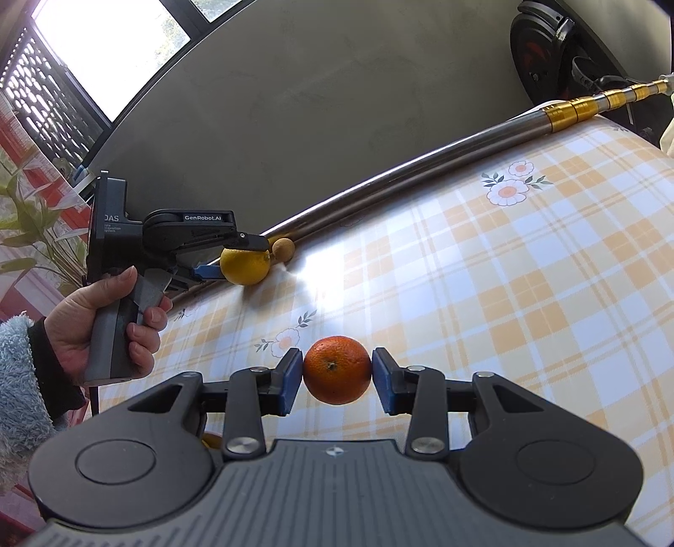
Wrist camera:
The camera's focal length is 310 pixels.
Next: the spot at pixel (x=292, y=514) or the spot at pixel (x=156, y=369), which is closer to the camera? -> The spot at pixel (x=292, y=514)
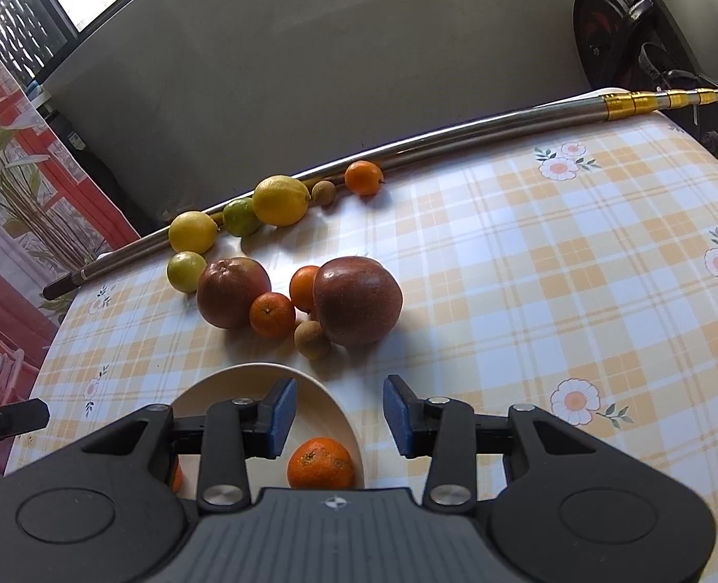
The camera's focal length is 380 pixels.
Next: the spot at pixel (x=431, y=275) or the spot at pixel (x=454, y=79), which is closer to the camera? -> The spot at pixel (x=431, y=275)
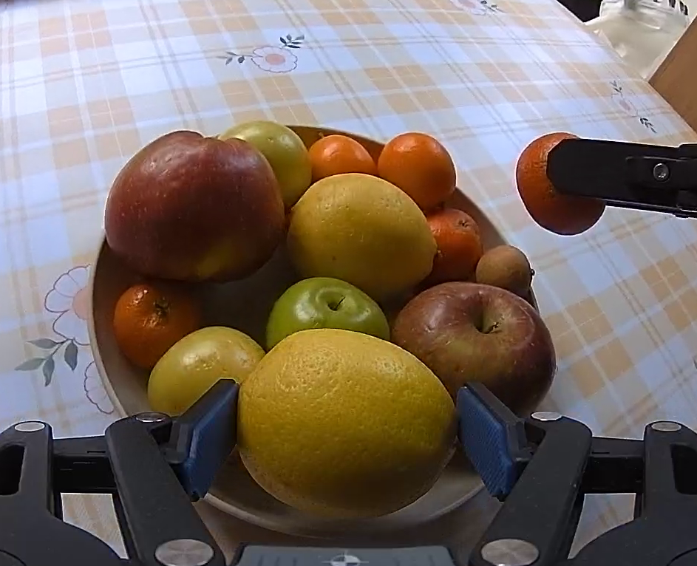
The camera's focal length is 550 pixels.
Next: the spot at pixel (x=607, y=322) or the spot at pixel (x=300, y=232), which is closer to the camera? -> The spot at pixel (x=300, y=232)
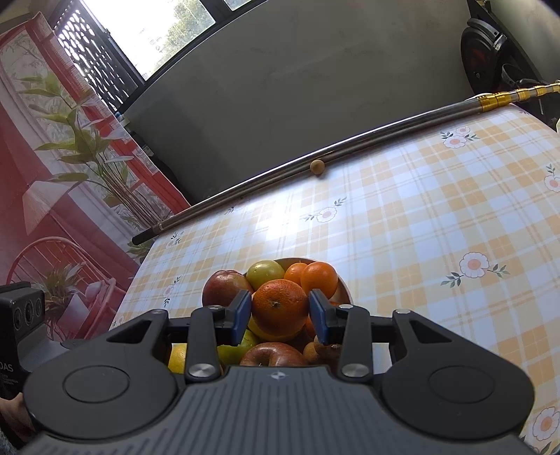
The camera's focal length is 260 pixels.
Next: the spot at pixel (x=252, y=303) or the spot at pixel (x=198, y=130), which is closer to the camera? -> The spot at pixel (x=252, y=303)
